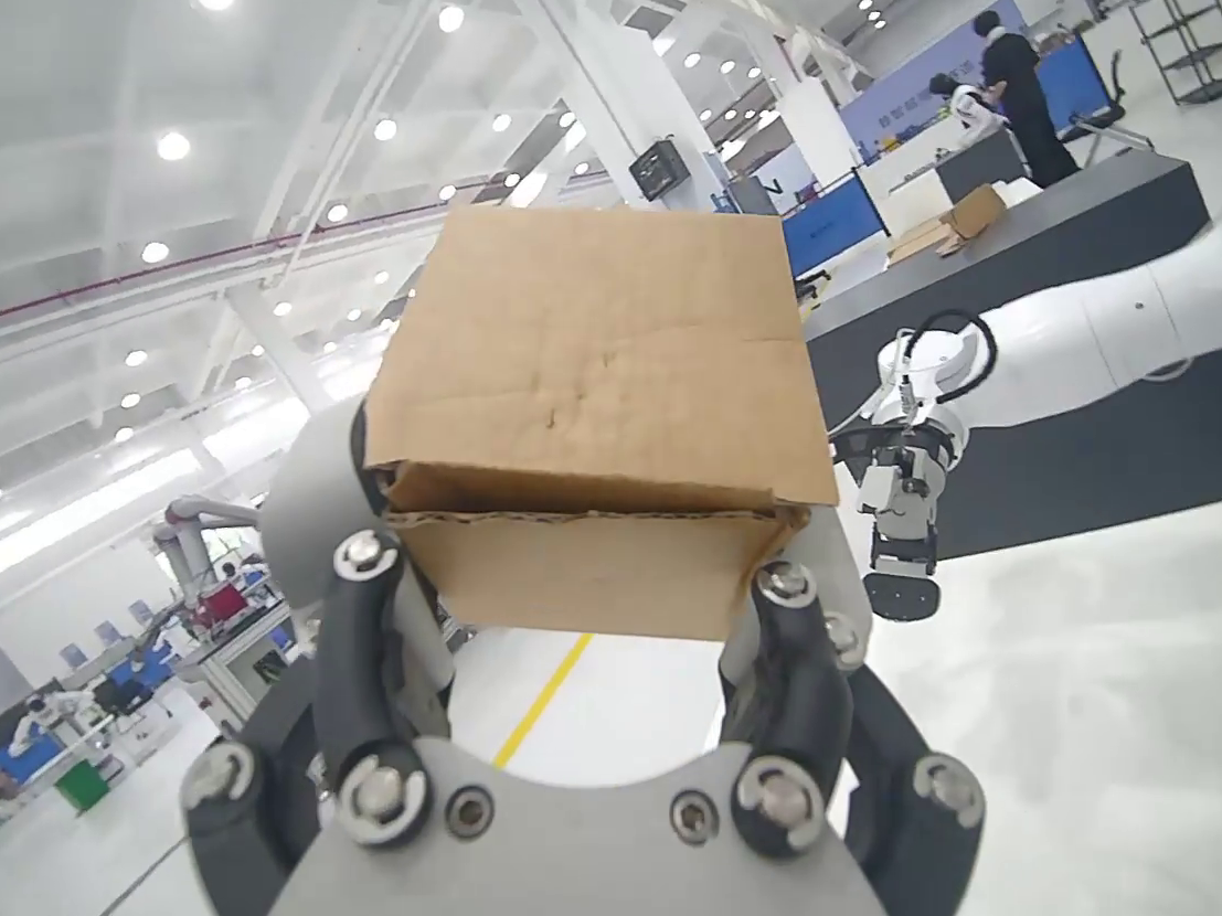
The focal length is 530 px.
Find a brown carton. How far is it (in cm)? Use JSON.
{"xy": [595, 425], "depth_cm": 8.7}
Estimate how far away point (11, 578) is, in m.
5.59
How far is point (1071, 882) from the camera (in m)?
0.33
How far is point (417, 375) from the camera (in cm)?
9.3
